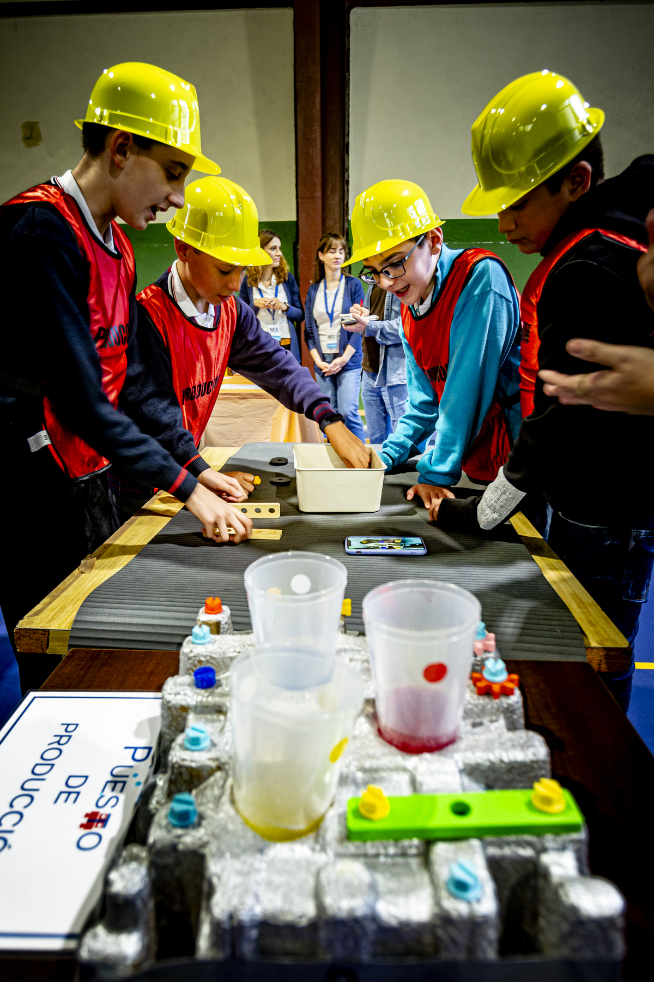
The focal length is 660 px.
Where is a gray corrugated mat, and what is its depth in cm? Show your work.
Location: (219, 569)
Opposite edges: (97, 588), (548, 584)
Size in pixels = √((548 - 97)² + (588 - 584)²) = 451 px
Actual size ≈ 73.5 cm
Distance from the camera = focal length · actual size / size in pixels = 660 · 73.5 / 451 = 107.6 cm
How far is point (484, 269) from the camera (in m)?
1.363
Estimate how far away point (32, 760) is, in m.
0.730
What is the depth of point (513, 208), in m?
1.081
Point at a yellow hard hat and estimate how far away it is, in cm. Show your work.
Location: (149, 108)
Opposite edges: (97, 81), (219, 168)
Size in pixels = √((219 - 97)² + (168 - 81)²) = 150 px
Actual size ≈ 25.3 cm
Distance from the camera = focal length · actual size / size in pixels = 660 · 25.3 / 150 = 111.3 cm
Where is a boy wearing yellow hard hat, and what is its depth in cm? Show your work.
Location: (214, 333)
Opposite edges: (196, 183), (246, 489)
Size in pixels = √((246 - 196)² + (489 - 183)²) = 310 px
Actual size ≈ 70.7 cm
Distance from the camera = focal length · actual size / size in pixels = 660 · 70.7 / 310 = 150.5 cm
